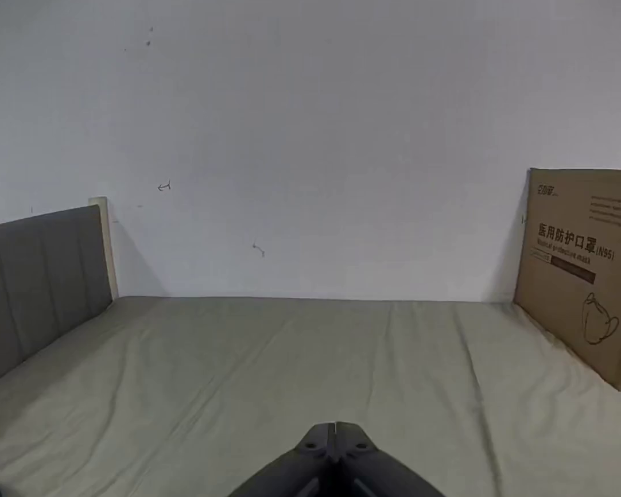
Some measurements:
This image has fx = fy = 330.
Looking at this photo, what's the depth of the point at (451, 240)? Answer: Approximately 102.9 cm.
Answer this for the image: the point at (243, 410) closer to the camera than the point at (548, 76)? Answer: yep
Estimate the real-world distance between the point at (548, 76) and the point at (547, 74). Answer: Somewhere around 0.8 cm.
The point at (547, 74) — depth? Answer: The depth is 87.3 cm.
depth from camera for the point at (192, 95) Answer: Depth: 98.5 cm.
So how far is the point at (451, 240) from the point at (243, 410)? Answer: I'd say 84.8 cm.
